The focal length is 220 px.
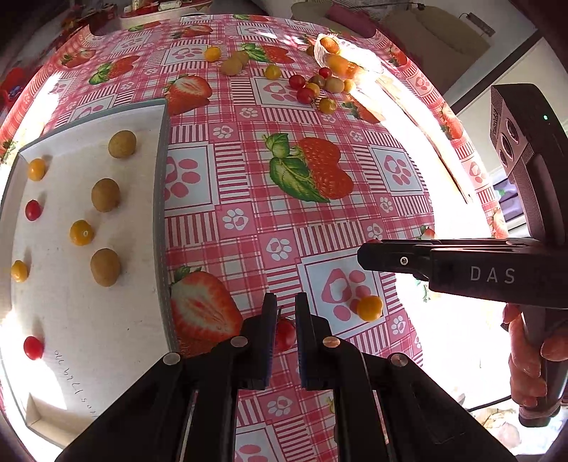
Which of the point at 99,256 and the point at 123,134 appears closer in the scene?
the point at 99,256

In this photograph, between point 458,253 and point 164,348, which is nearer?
point 458,253

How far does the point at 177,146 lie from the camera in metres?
0.168

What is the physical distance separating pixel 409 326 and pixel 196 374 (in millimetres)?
200

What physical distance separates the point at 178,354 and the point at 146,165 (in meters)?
0.158

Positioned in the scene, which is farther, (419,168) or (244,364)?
(419,168)

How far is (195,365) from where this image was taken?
6.7cm

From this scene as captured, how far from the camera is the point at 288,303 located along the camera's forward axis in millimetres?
159

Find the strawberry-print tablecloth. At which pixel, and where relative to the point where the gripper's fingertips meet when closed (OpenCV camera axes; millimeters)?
(320,227), offset (29, -47, 54)

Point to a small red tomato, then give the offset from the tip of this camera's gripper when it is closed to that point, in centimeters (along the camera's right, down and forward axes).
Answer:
(285, 334), offset (-0.1, 3.0, 1.5)

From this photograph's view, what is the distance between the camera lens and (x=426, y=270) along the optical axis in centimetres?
8.6

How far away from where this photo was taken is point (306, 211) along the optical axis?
18.5 cm

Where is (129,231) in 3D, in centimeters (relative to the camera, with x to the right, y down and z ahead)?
(-11.9, -0.8, 13.4)

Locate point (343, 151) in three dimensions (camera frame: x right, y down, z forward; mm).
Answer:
(62, -100, 221)

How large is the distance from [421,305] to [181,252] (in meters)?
0.235

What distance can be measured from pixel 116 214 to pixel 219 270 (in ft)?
0.317

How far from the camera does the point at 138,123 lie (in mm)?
149

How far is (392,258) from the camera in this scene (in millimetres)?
123

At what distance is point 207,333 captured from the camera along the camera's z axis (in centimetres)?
13.7

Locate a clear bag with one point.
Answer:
(350,53)
